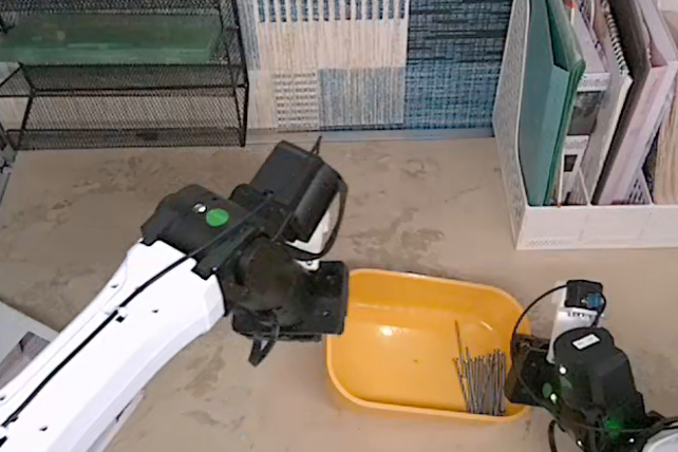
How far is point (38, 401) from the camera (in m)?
0.458
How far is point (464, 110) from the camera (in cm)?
124.5
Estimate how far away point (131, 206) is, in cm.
115.5
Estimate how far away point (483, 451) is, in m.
0.917
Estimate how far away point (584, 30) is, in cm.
99.9
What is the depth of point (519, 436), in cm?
92.8
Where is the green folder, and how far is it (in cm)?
(554, 62), 86.3 cm
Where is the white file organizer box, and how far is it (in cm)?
(635, 104), 90.5 cm
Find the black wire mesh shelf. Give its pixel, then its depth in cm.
(80, 29), 107.7 cm
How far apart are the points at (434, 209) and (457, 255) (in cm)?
7.8
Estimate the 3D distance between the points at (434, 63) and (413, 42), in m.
0.050
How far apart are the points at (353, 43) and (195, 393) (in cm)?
52.8
